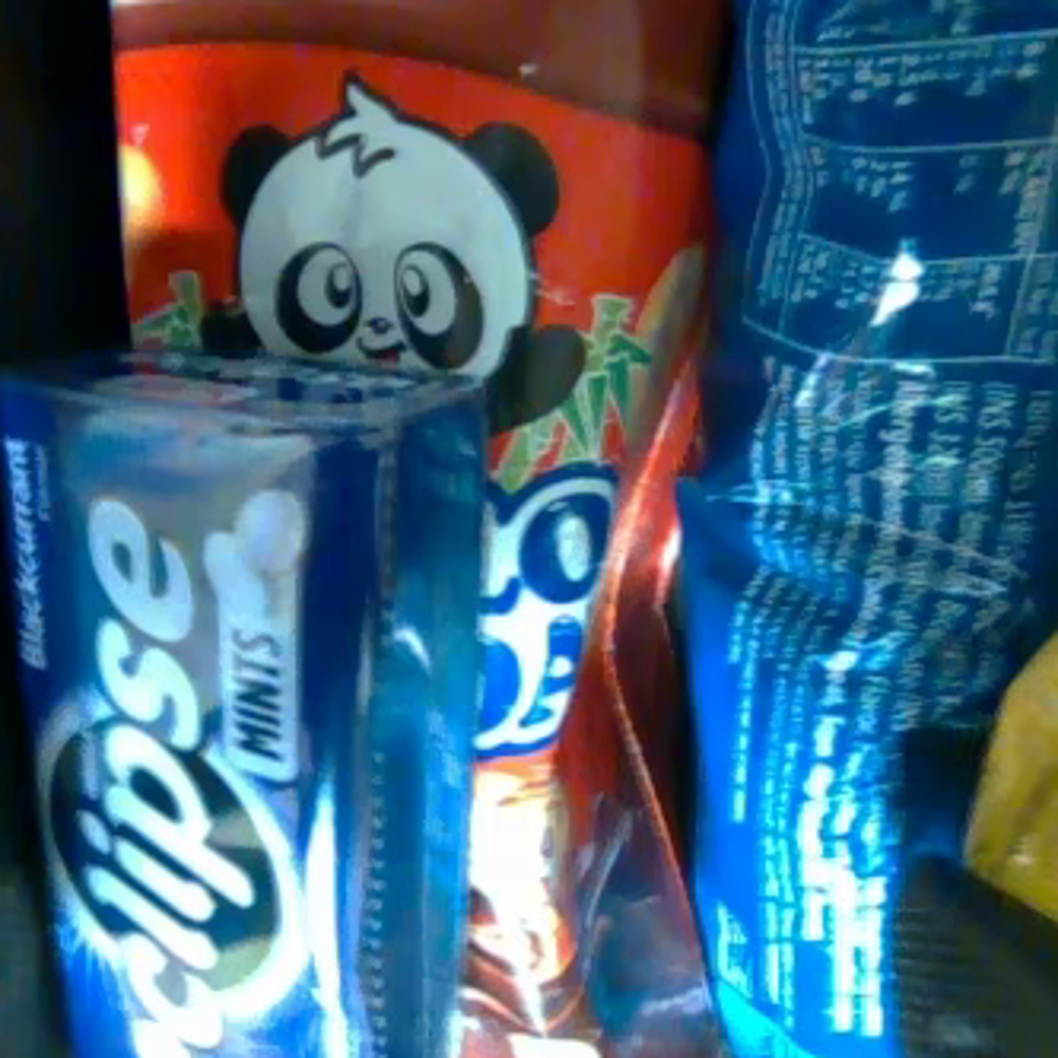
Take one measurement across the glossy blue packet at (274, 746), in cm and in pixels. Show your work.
True span ≈ 3.5 cm
Edges: (33, 746), (468, 746)
Apparent span = 468 - 33 = 435 px
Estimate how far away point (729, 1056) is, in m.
0.12
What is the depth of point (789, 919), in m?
0.10
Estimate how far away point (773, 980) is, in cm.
10.5
